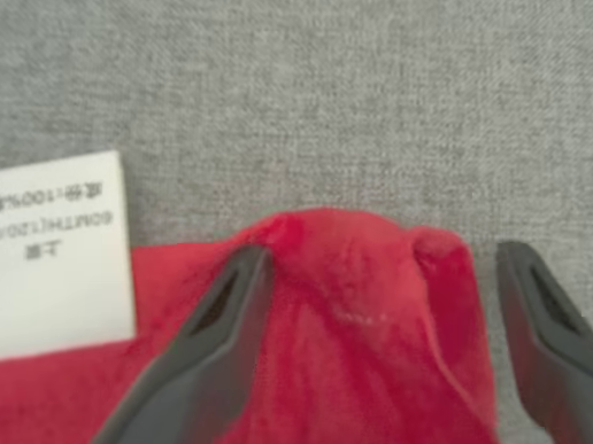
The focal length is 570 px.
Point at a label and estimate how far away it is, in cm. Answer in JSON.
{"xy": [41, 271], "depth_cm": 9.2}
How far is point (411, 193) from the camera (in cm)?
10.7
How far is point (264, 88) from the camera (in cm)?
10.5
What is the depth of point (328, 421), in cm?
9.4
